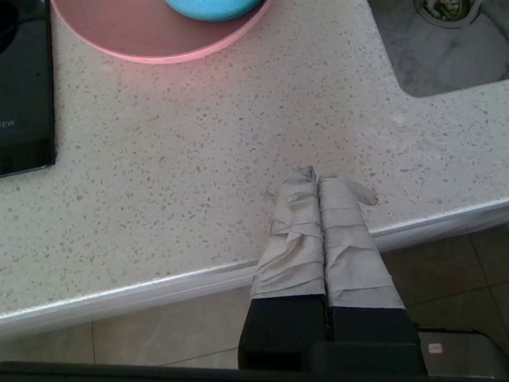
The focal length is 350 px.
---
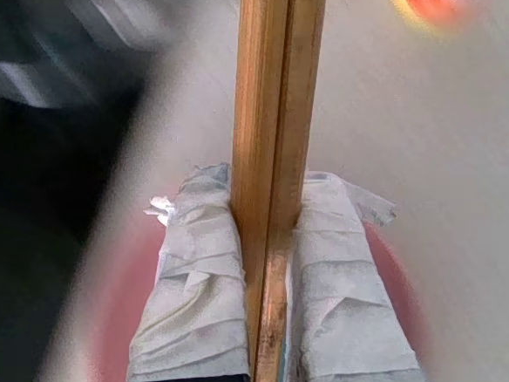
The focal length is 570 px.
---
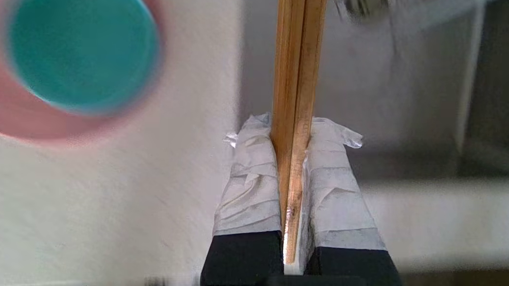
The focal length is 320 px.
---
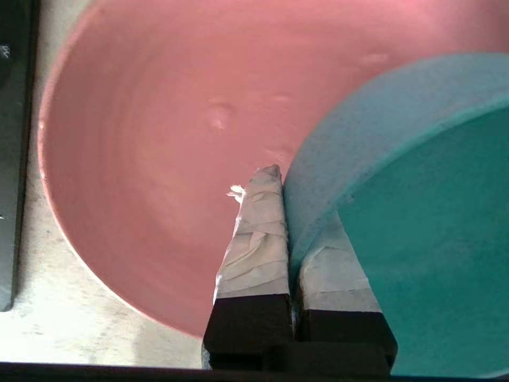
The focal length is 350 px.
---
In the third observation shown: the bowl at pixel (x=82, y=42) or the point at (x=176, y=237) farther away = point at (x=176, y=237)
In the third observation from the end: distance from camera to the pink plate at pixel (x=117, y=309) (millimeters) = 369
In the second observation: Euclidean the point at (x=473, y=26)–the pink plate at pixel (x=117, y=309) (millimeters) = 304
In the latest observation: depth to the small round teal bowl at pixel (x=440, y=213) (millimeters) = 153
